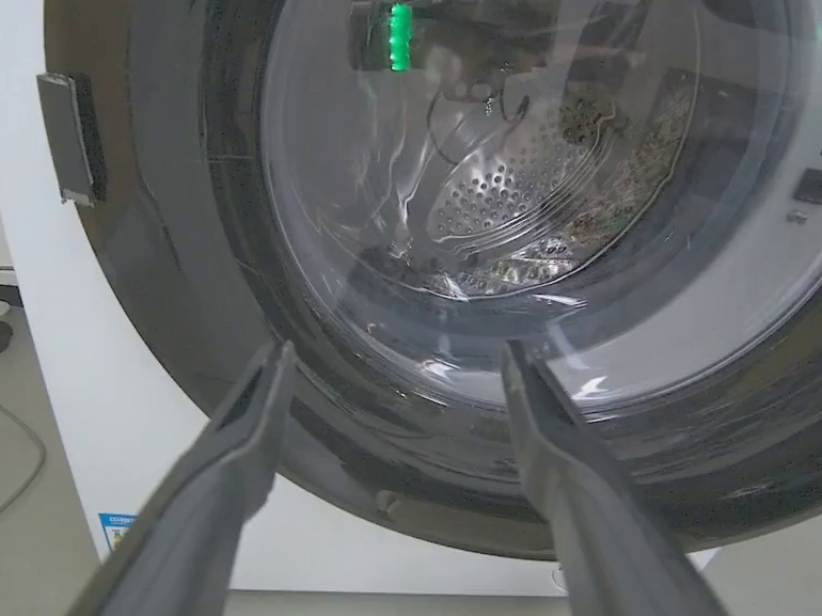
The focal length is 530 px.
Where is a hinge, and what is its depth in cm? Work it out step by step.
Position in the image: (69, 137)
Edge pixels: (62, 74), (86, 206)
Apparent size = √((86 − 62)² + (206 − 74)²) = 134 px
True size ≈ 6.1 cm
Depth = focal length × true size / apparent size = 530 × 6.1 / 134 = 24.1 cm
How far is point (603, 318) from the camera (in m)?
0.396
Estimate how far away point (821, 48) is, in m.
0.288
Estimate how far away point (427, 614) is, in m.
0.542
